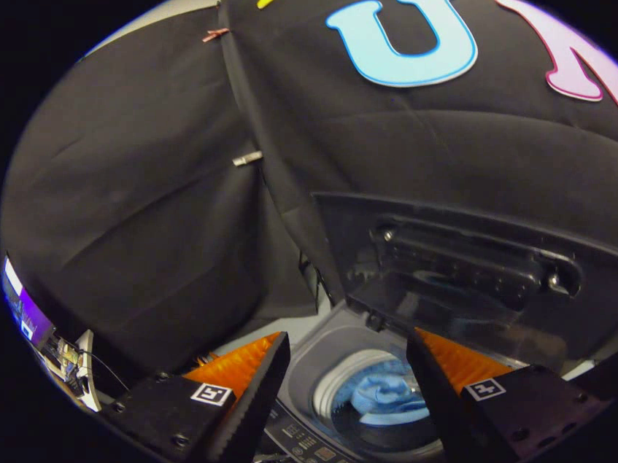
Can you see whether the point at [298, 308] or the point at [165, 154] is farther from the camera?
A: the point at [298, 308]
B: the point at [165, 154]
A

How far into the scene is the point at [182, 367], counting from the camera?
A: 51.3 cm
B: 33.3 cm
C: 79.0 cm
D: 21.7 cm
C

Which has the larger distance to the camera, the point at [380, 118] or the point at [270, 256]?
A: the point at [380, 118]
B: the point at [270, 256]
B

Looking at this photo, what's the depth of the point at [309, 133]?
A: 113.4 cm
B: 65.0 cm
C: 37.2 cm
B

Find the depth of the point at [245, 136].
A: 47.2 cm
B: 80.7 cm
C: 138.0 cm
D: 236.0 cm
B

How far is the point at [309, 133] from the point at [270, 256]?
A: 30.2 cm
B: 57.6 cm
B

